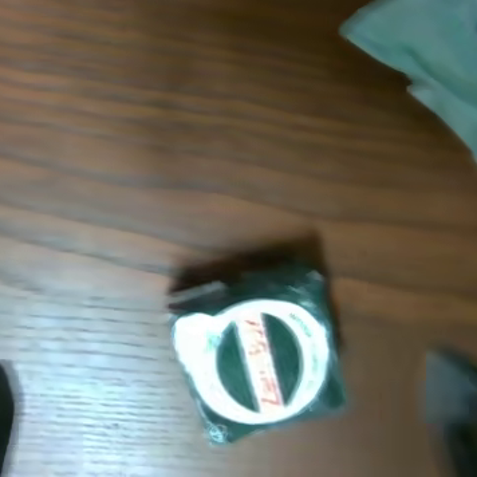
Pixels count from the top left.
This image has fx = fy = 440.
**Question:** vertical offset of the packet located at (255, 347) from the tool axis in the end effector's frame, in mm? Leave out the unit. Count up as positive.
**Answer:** -42

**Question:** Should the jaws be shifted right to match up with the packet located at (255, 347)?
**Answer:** yes

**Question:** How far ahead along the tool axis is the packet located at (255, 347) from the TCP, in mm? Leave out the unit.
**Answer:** 68

